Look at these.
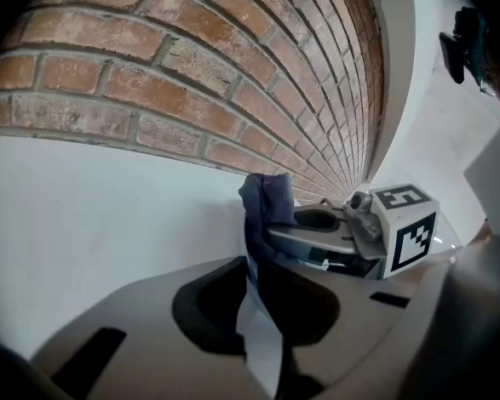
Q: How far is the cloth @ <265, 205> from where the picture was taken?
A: 5.8 in
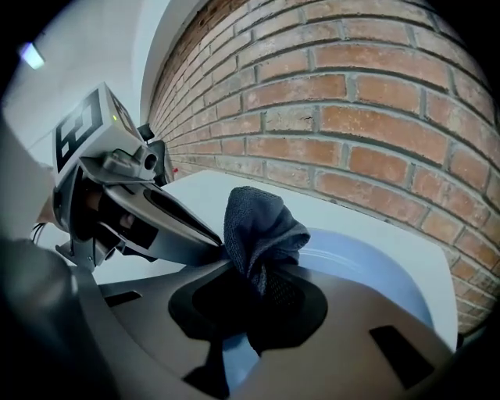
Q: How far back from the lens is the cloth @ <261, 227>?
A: 3.8 in
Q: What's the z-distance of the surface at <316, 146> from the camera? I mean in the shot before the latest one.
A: 16.4 in
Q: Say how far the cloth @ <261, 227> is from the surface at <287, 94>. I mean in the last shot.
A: 10.0 in
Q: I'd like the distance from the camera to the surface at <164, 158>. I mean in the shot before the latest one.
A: 7.9 in
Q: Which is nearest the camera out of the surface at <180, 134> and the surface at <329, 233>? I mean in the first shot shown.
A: the surface at <329, 233>
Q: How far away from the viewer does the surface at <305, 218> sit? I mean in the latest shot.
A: 7.9 in
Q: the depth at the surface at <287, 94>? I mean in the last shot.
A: 7.1 in
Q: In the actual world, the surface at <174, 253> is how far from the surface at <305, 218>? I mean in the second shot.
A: 7.9 in
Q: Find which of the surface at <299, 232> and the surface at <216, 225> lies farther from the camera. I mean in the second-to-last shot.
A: the surface at <216, 225>
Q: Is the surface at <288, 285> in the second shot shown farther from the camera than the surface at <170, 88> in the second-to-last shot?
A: no
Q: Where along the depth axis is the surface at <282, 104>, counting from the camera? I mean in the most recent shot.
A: 7.8 in
